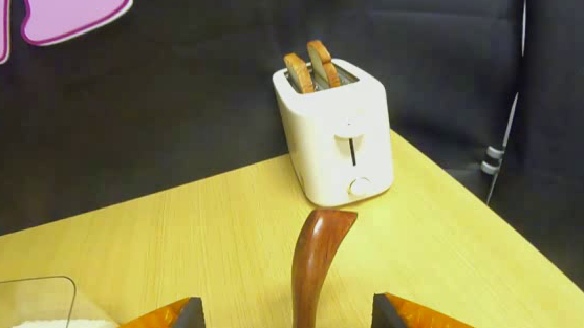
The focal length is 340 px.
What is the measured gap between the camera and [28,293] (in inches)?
10.70

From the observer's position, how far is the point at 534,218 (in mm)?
513

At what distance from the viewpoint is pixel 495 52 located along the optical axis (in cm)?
48.2

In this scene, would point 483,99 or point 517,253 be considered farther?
point 483,99

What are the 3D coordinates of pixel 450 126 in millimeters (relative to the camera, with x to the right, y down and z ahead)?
(301, -80, 586)

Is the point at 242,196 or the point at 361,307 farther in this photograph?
the point at 242,196

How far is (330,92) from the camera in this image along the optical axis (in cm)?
38.8

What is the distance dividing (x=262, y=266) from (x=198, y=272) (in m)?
0.083

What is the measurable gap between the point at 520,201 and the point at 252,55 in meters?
0.573

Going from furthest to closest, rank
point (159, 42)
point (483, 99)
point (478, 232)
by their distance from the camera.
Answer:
point (483, 99)
point (159, 42)
point (478, 232)

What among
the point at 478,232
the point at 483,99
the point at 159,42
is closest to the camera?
the point at 478,232

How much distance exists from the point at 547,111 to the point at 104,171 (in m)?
0.755

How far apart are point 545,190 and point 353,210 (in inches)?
14.97

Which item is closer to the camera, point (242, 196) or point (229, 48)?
point (229, 48)

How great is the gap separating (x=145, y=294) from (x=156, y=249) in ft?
0.294

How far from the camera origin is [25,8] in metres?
0.270

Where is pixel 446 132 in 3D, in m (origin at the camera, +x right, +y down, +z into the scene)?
(0.295, -0.067, 0.594)

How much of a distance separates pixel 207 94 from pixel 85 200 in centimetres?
31.7

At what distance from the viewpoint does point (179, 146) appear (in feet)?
1.718

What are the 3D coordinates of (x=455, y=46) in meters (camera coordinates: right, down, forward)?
(0.280, -0.224, 0.491)

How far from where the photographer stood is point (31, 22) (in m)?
0.287

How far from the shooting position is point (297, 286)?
7.13 inches

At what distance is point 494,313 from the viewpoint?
250mm
